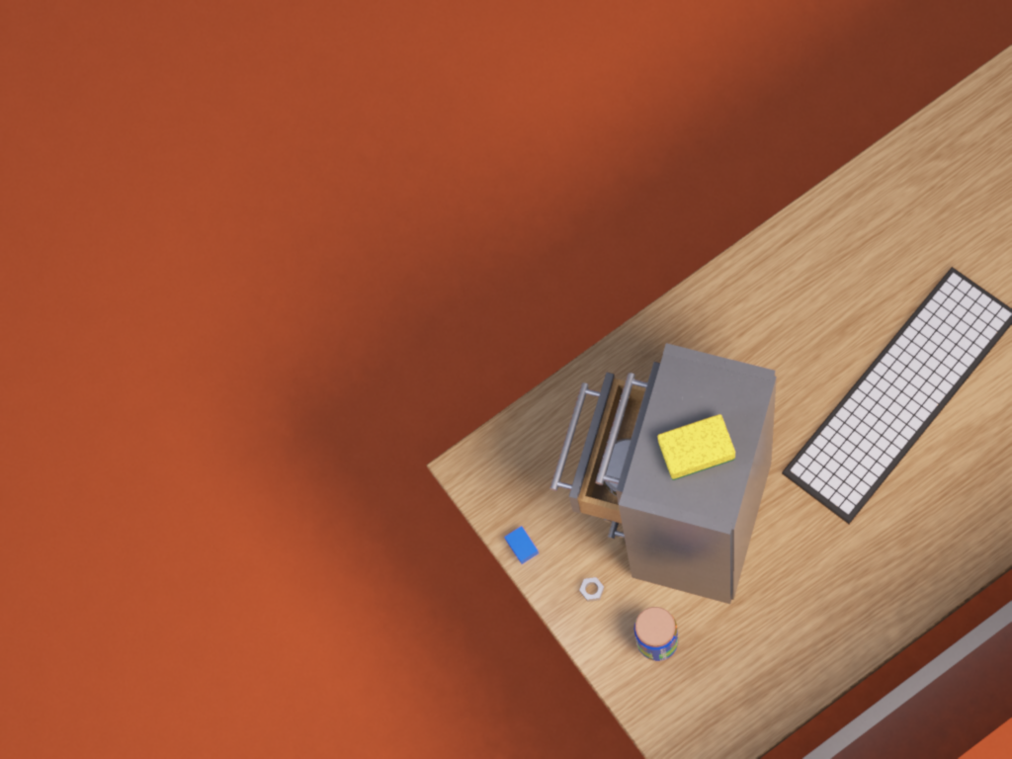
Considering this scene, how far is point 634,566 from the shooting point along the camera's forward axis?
10.711 ft

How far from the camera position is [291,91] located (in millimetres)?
4622

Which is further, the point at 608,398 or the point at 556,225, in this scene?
the point at 556,225

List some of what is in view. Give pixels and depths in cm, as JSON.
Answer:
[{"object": "block", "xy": [521, 545], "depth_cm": 335.2}, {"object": "jar", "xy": [656, 633], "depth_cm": 320.0}]

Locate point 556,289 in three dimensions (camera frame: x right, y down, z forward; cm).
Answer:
(10.3, -18.4, 441.7)

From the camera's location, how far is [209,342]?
4454 mm

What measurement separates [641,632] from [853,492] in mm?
409

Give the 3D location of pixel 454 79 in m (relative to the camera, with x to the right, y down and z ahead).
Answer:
(-0.110, -0.633, 4.594)

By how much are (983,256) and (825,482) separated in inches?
17.97

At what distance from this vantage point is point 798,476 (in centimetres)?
335.2

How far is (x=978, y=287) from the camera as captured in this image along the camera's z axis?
342.3cm

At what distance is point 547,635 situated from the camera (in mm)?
4187

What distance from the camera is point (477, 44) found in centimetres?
461.5

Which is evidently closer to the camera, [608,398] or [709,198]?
[608,398]

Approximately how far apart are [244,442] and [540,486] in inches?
44.63

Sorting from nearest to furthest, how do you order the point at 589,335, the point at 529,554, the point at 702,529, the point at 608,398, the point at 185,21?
1. the point at 702,529
2. the point at 608,398
3. the point at 529,554
4. the point at 589,335
5. the point at 185,21

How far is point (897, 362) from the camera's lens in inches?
133.59

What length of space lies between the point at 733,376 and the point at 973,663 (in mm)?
504
